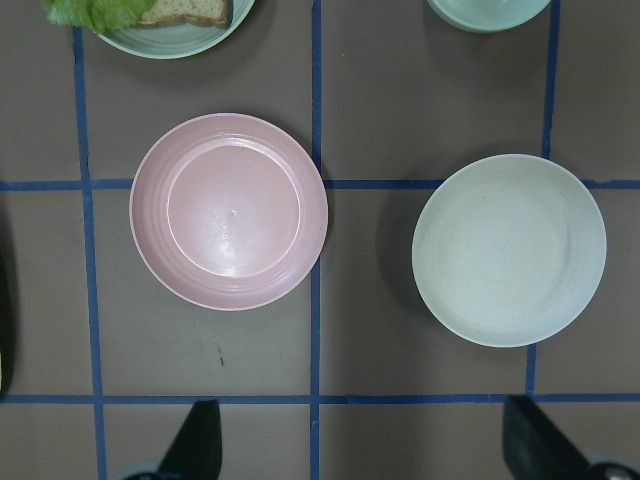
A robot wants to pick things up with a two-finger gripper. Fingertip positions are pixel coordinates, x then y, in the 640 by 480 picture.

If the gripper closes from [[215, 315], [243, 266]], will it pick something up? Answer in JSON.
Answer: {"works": false, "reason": "slips"}

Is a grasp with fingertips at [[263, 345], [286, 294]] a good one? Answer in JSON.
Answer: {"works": false, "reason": "finger_hits_object"}

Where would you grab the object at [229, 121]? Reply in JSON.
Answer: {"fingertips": [[140, 278], [195, 255]]}

